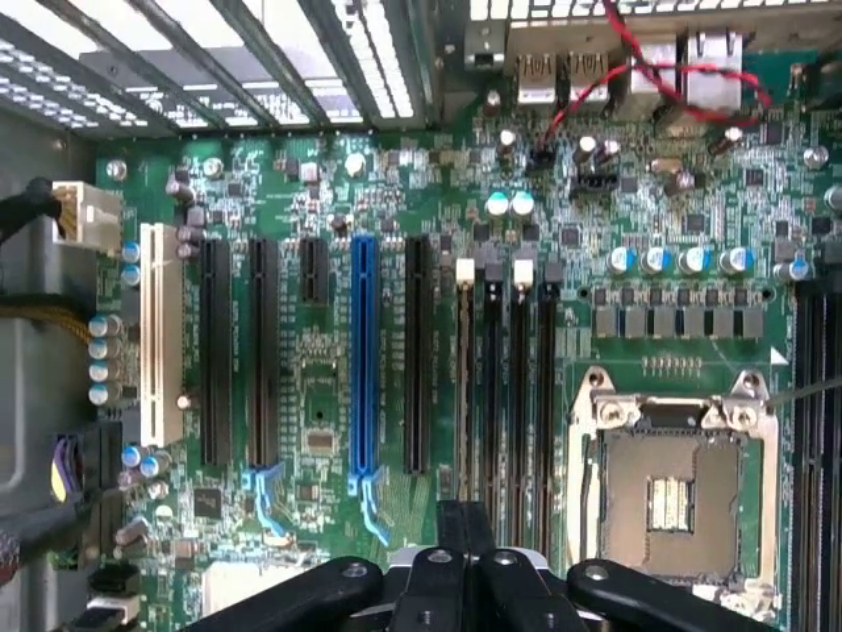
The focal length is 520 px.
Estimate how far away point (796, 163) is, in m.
0.189
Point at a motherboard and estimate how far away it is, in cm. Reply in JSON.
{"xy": [378, 325], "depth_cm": 20.2}
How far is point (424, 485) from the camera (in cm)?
20.5
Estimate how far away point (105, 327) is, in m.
0.206
